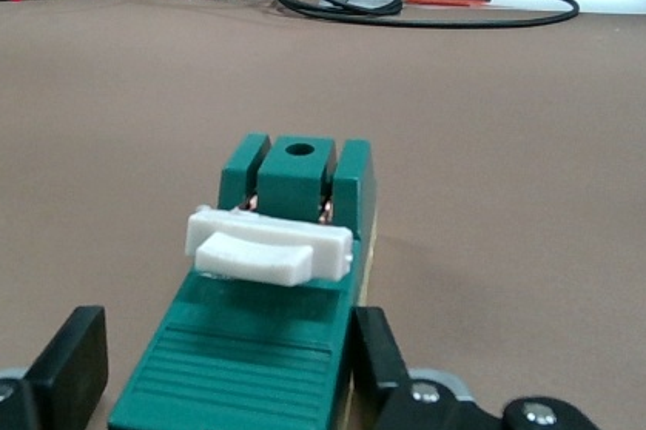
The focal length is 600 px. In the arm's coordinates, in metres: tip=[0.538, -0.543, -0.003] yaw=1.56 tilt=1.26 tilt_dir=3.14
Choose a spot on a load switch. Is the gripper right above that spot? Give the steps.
Load switch: at (248, 375)
Going straight down, the gripper lands at: (238, 361)
Error right in the image ≈ 0.005 m
Error up in the image ≈ -0.032 m
Image right, in the arm's axes = (cos(yaw), sin(yaw)) = (cos(1.56), sin(1.56)) = (0.011, 1.000)
Image up, in the arm's axes = (-sin(yaw), cos(yaw)) = (-1.000, 0.011)
Move = error right * image right + error up * image up = 0.005 * (0.011, 1.000) + (-0.032) * (-1.000, 0.011) = (0.032, 0.005) m
New position = tip + move = (0.538, -0.543) + (0.032, 0.005) = (0.570, -0.538) m
Distance to move = sqrt(0.032^2 + 0.005^2) = 0.032 m
Lined up (within 0.02 m)? 0.032 >= 0.02, so no
